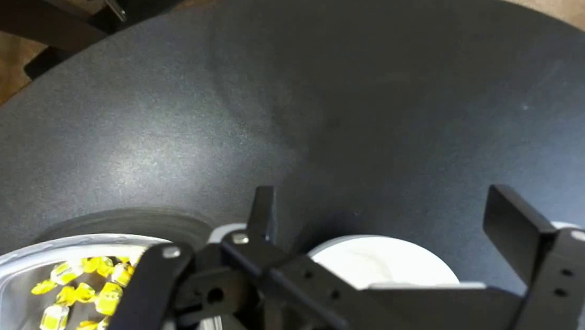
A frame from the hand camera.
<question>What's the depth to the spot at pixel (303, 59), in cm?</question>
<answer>It's roughly 33.9 centimetres from the lens.</answer>
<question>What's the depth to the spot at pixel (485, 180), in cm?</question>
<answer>It's roughly 37.3 centimetres from the lens.</answer>
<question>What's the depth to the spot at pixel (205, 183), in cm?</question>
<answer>It's roughly 34.5 centimetres from the lens.</answer>
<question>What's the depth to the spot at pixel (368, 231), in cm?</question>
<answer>It's roughly 36.8 centimetres from the lens.</answer>
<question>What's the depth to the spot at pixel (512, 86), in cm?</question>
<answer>It's roughly 36.1 centimetres from the lens.</answer>
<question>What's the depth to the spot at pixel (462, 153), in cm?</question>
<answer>It's roughly 36.7 centimetres from the lens.</answer>
